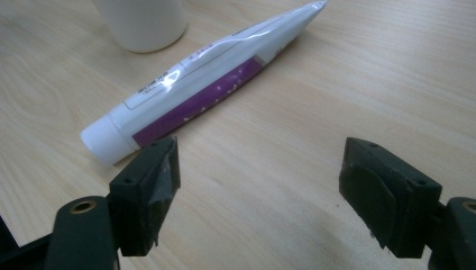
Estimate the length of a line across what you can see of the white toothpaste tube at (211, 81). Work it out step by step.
Real size ≈ 3.5 cm
Opposite edges: (193, 54), (222, 98)
Size in pixels = sqrt((222 - 193)^2 + (98 - 54)^2) = 53 px
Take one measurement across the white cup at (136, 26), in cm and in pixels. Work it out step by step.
Real size ≈ 6.5 cm
Opposite edges: (108, 26), (184, 26)
Size in pixels = 184 - 108 = 76 px
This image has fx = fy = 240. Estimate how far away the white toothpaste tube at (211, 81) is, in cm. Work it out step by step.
Depth = focal length * real size / size in pixels = 240 * 3.5 / 53 = 15.8 cm
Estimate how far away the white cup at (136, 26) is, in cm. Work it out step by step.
Depth = focal length * real size / size in pixels = 240 * 6.5 / 76 = 20.5 cm
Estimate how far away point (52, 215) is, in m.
0.14
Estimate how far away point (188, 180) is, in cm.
14.6
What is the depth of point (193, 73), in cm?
15.9
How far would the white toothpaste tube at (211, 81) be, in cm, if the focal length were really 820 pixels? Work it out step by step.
Depth = focal length * real size / size in pixels = 820 * 3.5 / 53 = 54.2 cm
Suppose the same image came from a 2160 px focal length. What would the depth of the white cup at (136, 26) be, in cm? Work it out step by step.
Depth = focal length * real size / size in pixels = 2160 * 6.5 / 76 = 184.7 cm
